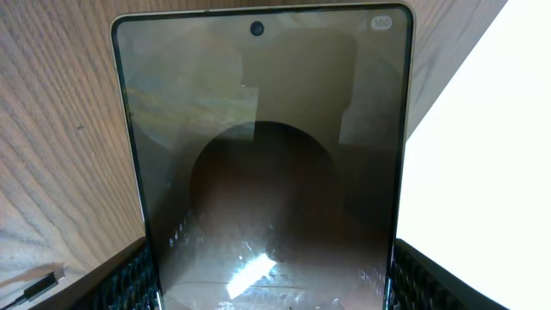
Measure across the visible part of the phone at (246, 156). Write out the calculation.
Real size ≈ 8.0 cm
Opposite edges: (133, 156), (402, 156)
Size in the image = 402 - 133 = 269 px
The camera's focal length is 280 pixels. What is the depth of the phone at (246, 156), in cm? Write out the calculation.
Depth = focal length * real size / size in the image = 280 * 8.0 / 269 = 8.3 cm
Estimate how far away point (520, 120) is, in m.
0.380
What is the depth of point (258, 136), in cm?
8.2
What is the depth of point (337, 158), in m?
0.082
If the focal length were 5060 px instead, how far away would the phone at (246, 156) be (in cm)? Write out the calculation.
Depth = focal length * real size / size in the image = 5060 * 8.0 / 269 = 150.5 cm
